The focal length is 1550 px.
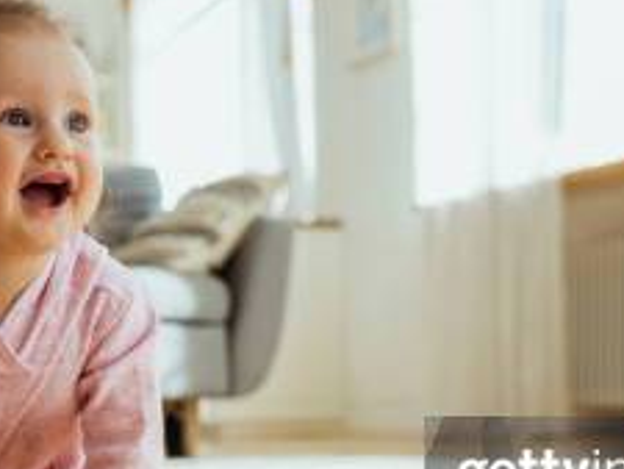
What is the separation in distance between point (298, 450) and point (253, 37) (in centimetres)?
274

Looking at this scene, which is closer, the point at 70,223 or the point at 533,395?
the point at 70,223

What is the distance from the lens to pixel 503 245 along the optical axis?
15.0 feet

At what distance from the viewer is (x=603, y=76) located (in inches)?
179

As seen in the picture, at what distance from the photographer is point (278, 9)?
19.7 ft

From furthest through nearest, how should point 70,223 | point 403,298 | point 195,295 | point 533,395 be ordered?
point 403,298 → point 533,395 → point 195,295 → point 70,223

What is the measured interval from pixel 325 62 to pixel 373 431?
1405 millimetres

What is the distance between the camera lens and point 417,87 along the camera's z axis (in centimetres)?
510

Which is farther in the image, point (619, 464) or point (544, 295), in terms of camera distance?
point (544, 295)

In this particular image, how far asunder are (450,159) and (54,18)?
373 cm

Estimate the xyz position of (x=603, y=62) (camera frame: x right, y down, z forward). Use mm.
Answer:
(843, -497, 4550)

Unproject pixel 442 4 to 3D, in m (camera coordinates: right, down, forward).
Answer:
(0.41, -0.73, 4.98)

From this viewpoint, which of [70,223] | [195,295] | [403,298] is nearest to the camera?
[70,223]

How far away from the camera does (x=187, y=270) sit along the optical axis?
3.65 meters

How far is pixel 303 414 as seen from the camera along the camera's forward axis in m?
5.41

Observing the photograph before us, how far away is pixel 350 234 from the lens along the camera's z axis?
5602mm

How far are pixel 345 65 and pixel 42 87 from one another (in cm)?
457

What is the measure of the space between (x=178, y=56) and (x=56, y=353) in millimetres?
6219

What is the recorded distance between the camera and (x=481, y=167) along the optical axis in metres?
4.69

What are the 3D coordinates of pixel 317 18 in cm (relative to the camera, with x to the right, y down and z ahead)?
(2, -81, 584)

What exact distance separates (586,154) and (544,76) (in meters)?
0.30

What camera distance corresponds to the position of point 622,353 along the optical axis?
4341mm
